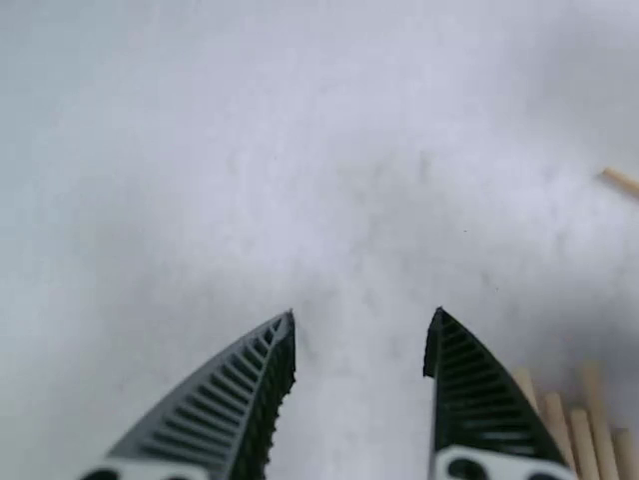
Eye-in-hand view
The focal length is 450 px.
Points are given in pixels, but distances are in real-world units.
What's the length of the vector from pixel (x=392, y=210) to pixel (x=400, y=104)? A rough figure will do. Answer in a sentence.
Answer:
The actual distance between pixel (x=392, y=210) and pixel (x=400, y=104) is close to 57 millimeters.
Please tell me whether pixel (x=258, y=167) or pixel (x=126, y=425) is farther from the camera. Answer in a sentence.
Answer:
From the camera's viewpoint, the farther of pixel (x=258, y=167) and pixel (x=126, y=425) is pixel (x=258, y=167).
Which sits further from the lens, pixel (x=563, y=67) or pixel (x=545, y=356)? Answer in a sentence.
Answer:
Between pixel (x=545, y=356) and pixel (x=563, y=67), the greater distance from the camera belongs to pixel (x=563, y=67).
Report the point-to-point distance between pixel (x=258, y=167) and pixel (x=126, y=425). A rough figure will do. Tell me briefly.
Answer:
From pixel (x=258, y=167) to pixel (x=126, y=425) it is 126 millimeters.
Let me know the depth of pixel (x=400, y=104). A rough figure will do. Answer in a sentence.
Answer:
Relative to the camera, pixel (x=400, y=104) sits at a depth of 222 millimeters.
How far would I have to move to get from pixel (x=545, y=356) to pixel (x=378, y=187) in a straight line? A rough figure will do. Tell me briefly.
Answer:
The estimated distance from pixel (x=378, y=187) to pixel (x=545, y=356) is 96 millimeters.
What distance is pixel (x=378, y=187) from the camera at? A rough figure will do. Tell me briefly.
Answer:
The camera is separated from pixel (x=378, y=187) by 207 millimeters.
